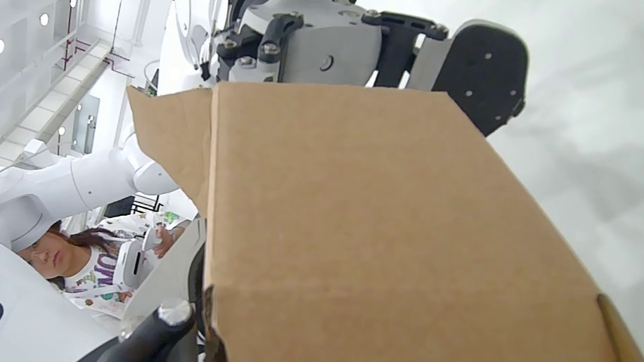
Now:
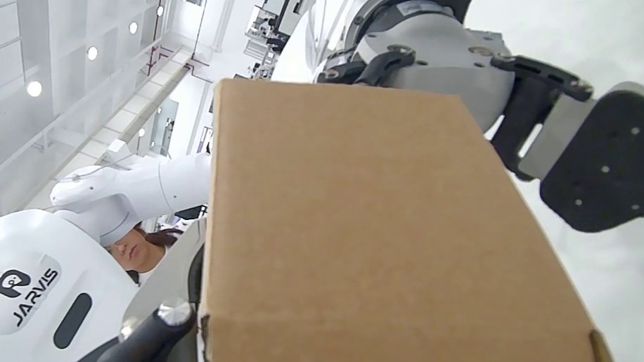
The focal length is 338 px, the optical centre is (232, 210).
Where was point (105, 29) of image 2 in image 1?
[13, 20]
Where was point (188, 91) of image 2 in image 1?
[109, 86]
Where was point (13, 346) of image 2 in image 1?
out of view
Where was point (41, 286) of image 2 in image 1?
out of view
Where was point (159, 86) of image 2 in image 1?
[78, 82]
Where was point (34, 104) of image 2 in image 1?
out of view
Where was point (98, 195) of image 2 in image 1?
[5, 197]
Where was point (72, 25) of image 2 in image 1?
out of view
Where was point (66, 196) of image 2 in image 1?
out of view
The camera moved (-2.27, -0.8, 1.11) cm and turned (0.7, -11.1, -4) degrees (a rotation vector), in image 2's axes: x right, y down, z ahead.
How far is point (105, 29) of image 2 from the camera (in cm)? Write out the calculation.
Match in image 1: (13, 20)
Lens distortion: too large to triangulate
Depth by eye ≈ 544.7 cm
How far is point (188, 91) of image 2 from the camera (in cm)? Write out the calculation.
Match in image 1: (109, 86)
Lens distortion: small
Without the rotation = (109, 86) rotated by (-0.7, 11.1, 4) degrees = (188, 91)
Parallax in x = 188 − 188 = 0 px, too small to triangulate
Depth by eye ≈ 626.2 cm
